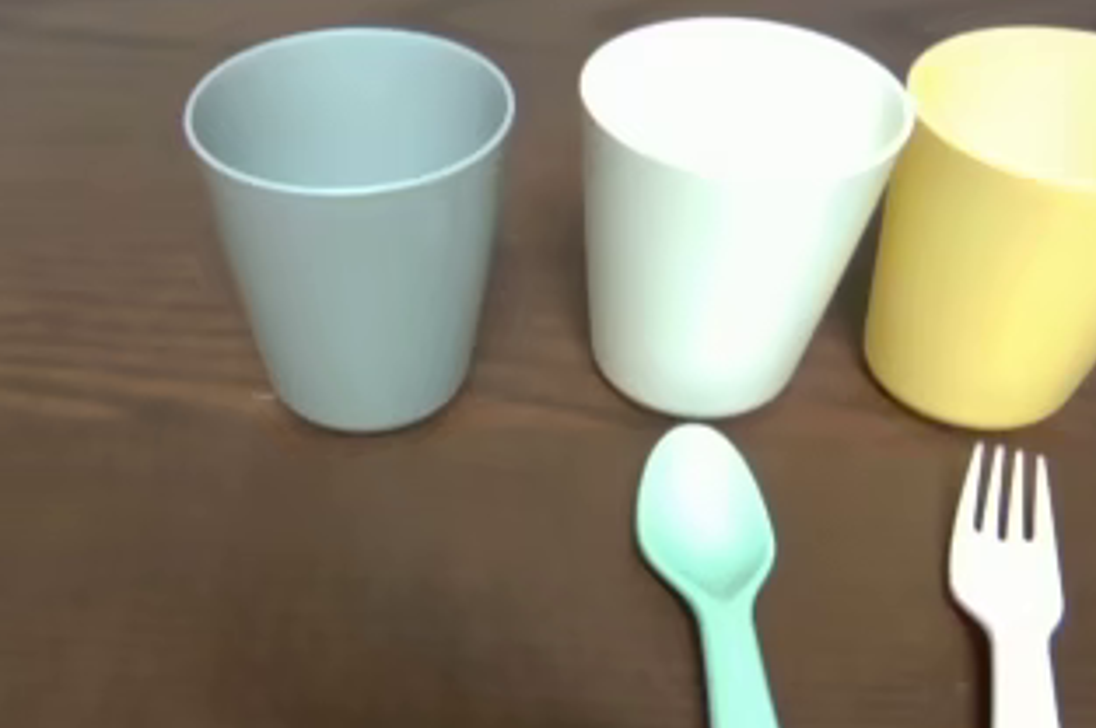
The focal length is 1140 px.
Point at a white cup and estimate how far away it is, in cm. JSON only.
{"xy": [744, 110], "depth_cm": 30.4}
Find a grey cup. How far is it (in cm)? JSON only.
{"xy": [344, 120], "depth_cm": 30.1}
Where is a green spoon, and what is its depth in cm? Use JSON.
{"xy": [705, 516], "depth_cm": 28.1}
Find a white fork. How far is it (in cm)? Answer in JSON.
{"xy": [999, 558], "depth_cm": 27.7}
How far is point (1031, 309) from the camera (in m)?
0.273
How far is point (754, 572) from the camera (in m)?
0.270
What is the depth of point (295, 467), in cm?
30.6
